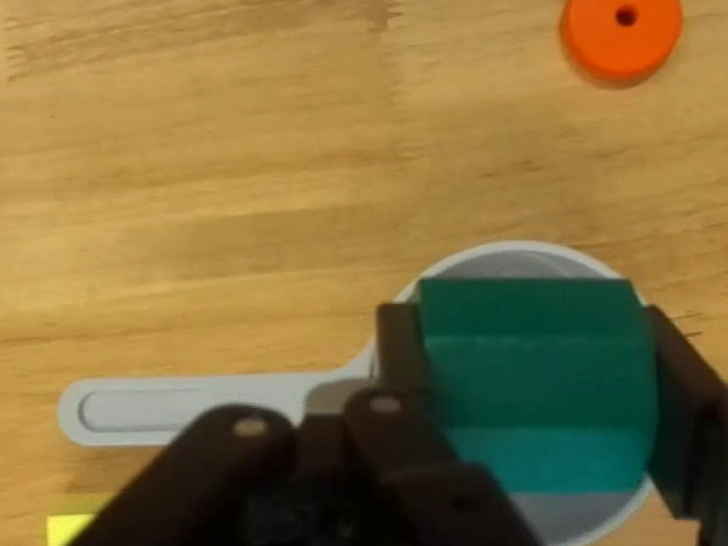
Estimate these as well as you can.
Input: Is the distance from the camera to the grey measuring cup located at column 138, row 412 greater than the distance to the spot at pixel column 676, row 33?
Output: no
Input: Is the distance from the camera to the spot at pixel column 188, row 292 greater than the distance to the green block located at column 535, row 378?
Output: yes
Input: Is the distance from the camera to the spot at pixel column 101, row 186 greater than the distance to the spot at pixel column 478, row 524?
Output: yes
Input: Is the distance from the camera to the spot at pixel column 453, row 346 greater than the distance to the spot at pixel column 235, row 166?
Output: no
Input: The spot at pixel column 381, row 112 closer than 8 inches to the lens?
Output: no
